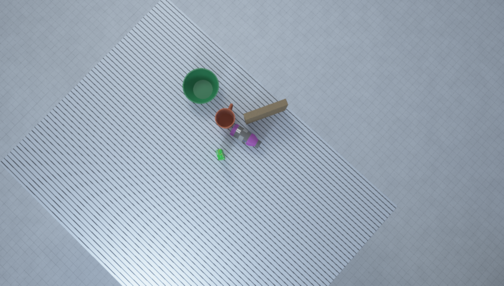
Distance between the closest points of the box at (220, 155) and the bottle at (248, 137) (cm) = 6.1
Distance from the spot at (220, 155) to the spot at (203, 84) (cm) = 29.1
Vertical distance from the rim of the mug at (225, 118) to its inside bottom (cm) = 6.0
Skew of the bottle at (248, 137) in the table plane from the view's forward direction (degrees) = 59
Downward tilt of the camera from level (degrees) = 85
